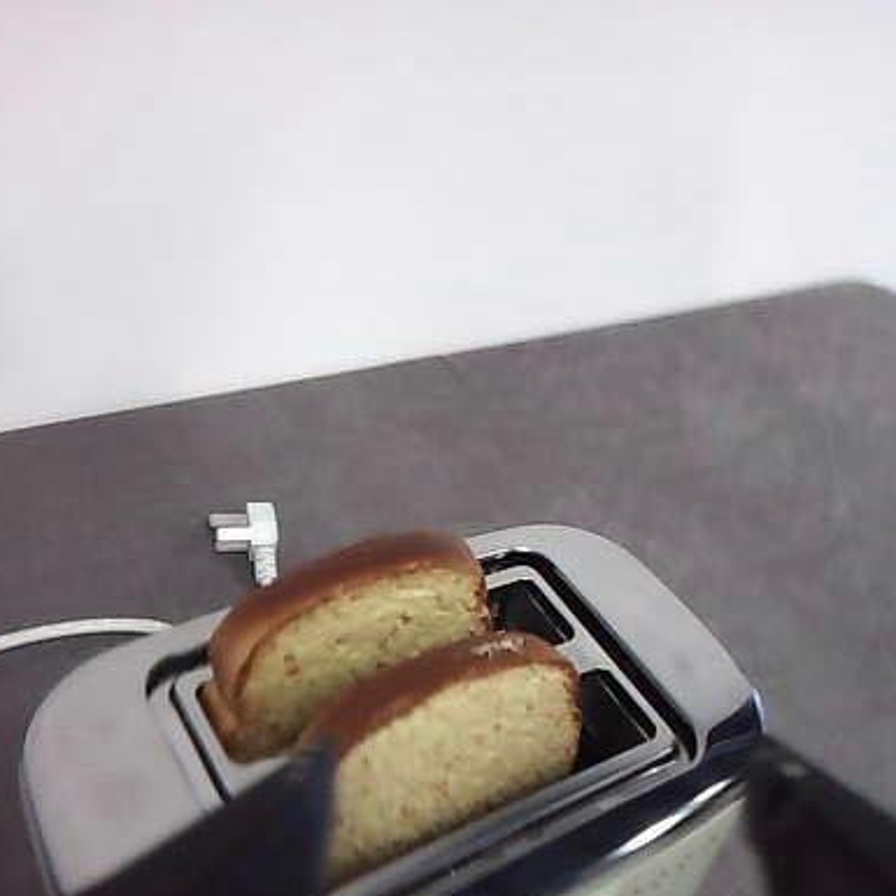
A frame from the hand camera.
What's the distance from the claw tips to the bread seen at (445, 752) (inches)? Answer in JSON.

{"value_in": 7.9}

